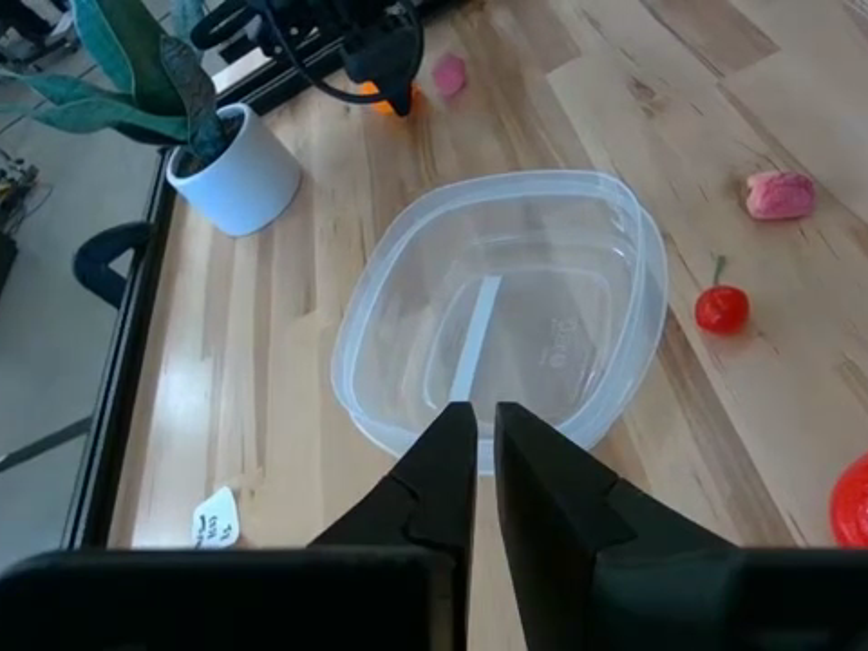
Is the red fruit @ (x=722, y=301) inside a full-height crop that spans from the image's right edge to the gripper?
Yes.
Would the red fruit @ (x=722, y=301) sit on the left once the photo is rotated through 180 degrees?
Yes.
